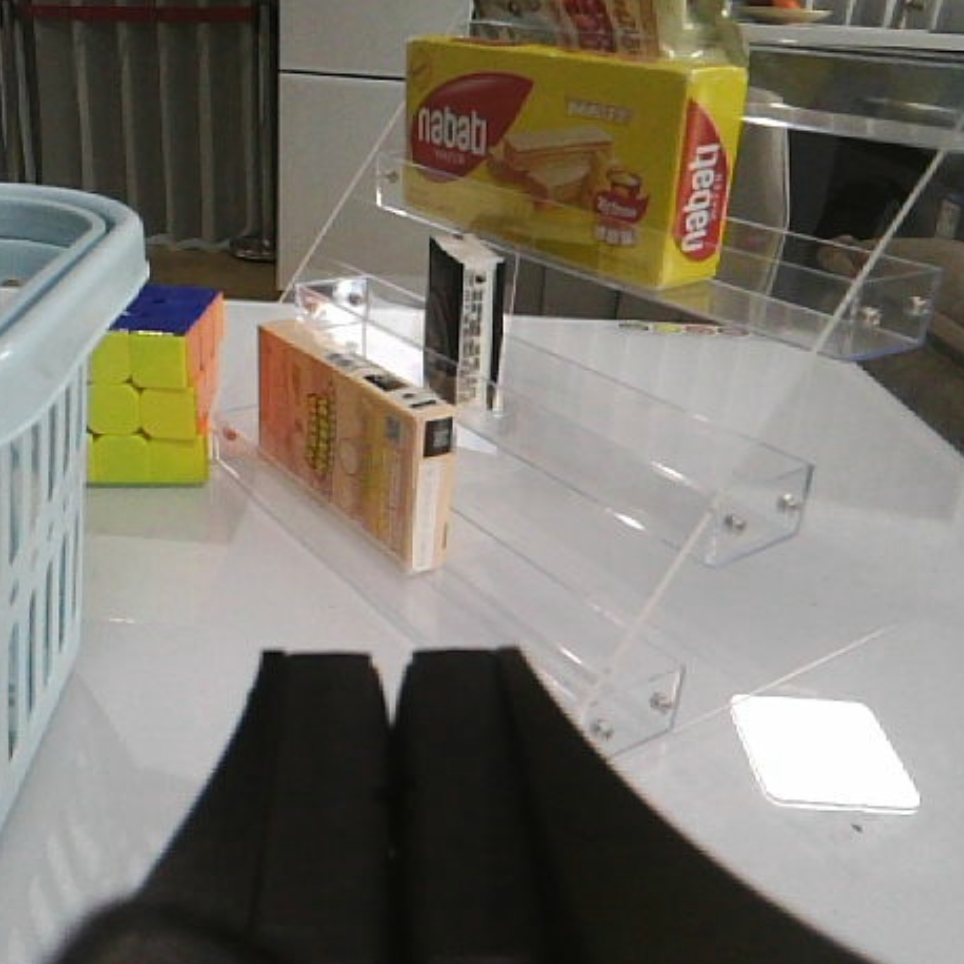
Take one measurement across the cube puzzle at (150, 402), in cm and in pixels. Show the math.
Actual size ~ 11.3 cm
Endpoints: (142, 482), (163, 287)
Size in pixels = sqrt((163 - 142)**2 + (482 - 287)**2) = 196 px
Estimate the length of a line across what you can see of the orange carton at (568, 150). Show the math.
Actual size ~ 9.1 cm
Endpoints: (558, 256), (579, 51)
Size in pixels = sqrt((579 - 558)**2 + (256 - 51)**2) = 206 px
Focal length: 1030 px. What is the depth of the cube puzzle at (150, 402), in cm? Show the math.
Distance = focal length * actual size / size in pixels = 1030 * 11.3 / 196 = 59.4 cm
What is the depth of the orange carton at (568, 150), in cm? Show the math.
Distance = focal length * actual size / size in pixels = 1030 * 9.1 / 206 = 45.5 cm
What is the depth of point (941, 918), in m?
0.328
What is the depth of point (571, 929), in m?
0.070
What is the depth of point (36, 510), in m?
0.322
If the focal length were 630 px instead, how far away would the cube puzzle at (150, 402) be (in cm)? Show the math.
Distance = focal length * actual size / size in pixels = 630 * 11.3 / 196 = 36.3 cm
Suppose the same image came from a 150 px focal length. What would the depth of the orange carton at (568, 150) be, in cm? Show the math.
Distance = focal length * actual size / size in pixels = 150 * 9.1 / 206 = 6.6 cm
